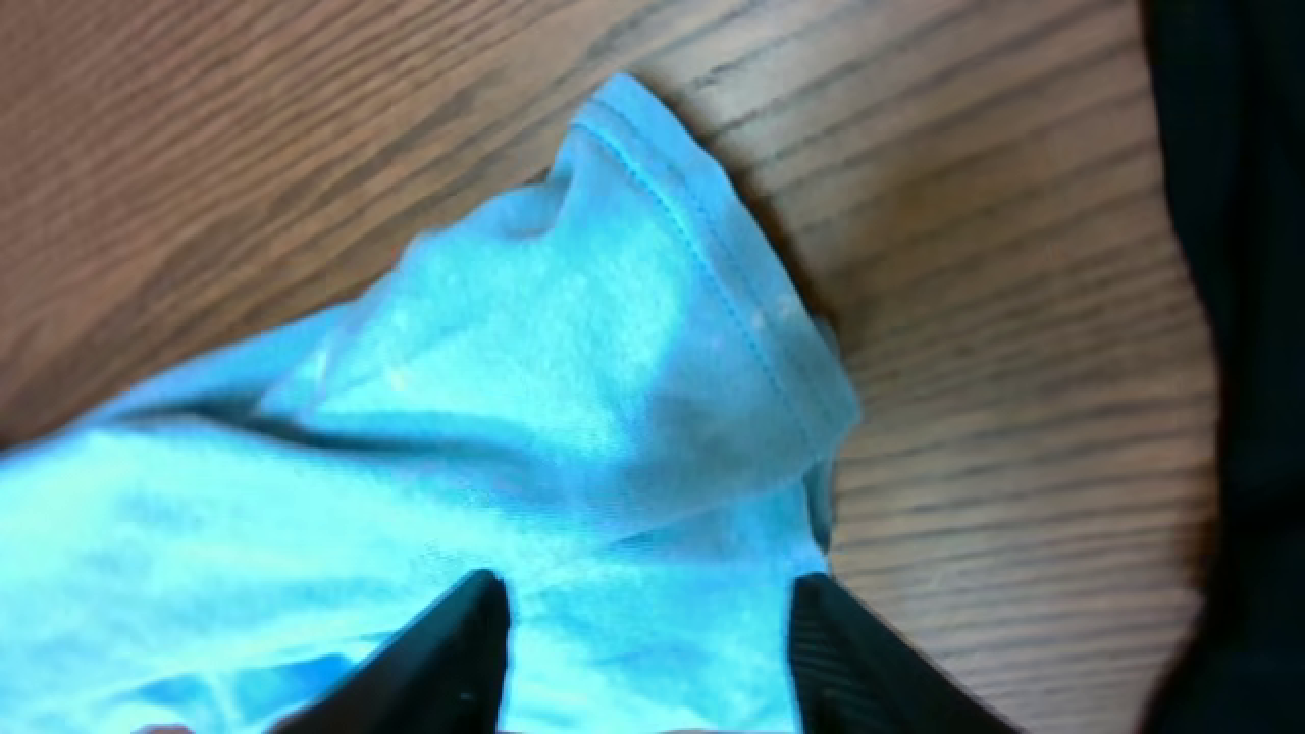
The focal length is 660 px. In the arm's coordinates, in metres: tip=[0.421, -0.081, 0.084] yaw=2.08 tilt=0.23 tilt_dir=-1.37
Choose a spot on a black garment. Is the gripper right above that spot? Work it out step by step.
Black garment: at (1226, 41)
Where the gripper would land: (708, 416)
Gap right in the image ≈ 0.090 m
Gap up in the image ≈ 0.080 m
Image right, in the arm's axes = (cos(yaw), sin(yaw)) = (cos(2.08), sin(2.08)) = (-0.487, 0.873)
Image up, in the arm's axes = (-sin(yaw), cos(yaw)) = (-0.873, -0.487)
Move = gap right × image right + gap up × image up = 0.090 × (-0.487, 0.873) + 0.080 × (-0.873, -0.487) = (-0.114, 0.040) m
Goal = tip + move = (0.421, -0.081) + (-0.114, 0.040) = (0.307, -0.041) m
Distance to move = √((-0.114)² + 0.040²) = 0.121 m
Lined up (within 0.02 m)? 0.121 ≥ 0.02, so no
